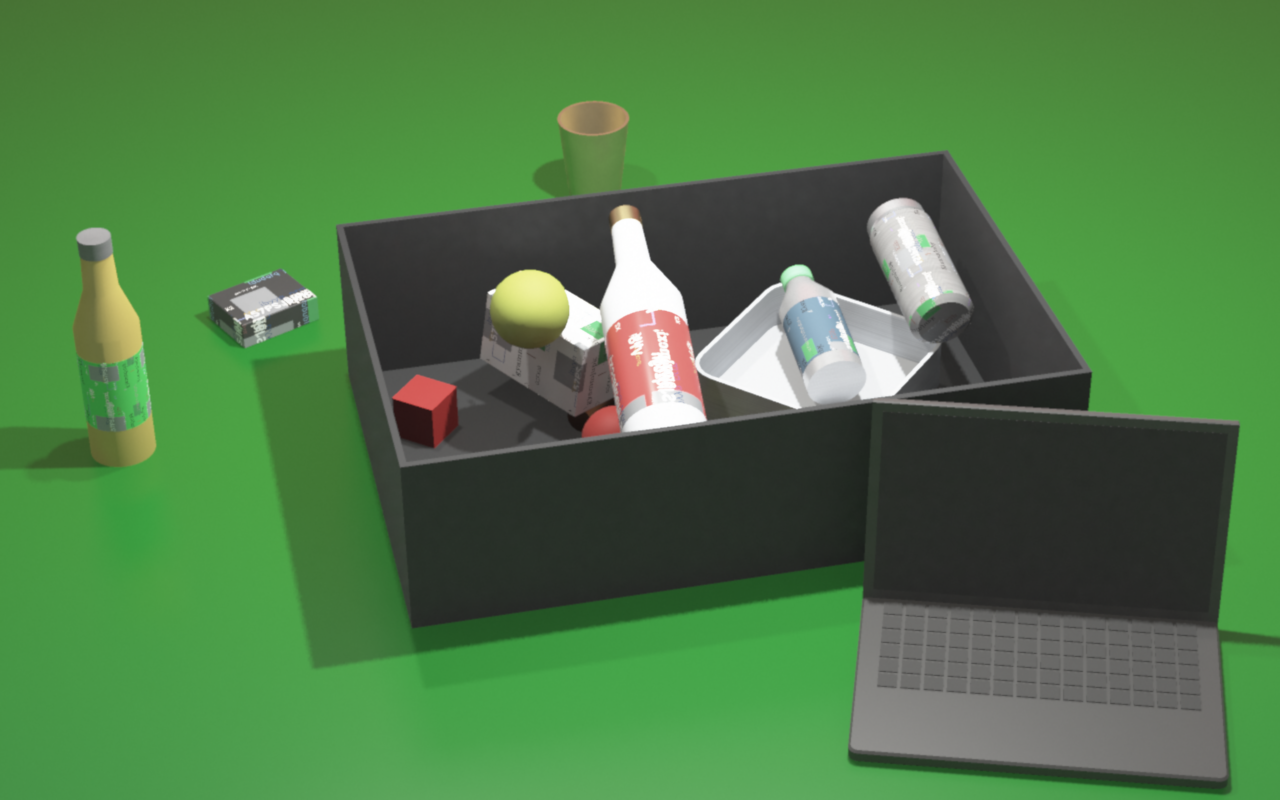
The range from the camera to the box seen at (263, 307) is 273 cm.
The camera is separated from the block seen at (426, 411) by 255 cm.
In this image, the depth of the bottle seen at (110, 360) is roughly 249 cm.
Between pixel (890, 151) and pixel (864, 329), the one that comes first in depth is pixel (864, 329).
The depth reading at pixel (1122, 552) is 232 cm.
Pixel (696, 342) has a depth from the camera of 272 cm.
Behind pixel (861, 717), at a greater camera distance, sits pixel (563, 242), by 40 cm.
